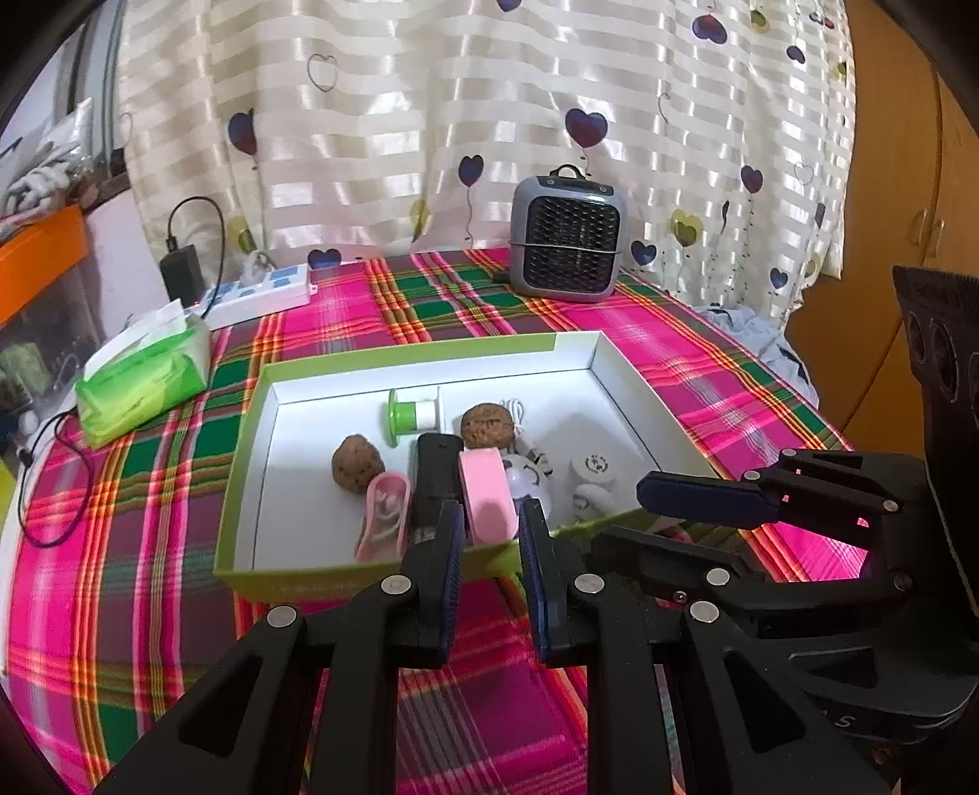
1. Is more or less of the green tissue pack found on the photo's right half than on its left half?
a. less
b. more
a.
2. If the green tissue pack were dragged vertically to the bottom of the photo, would the bottom-left quarter contain it?
a. no
b. yes
b.
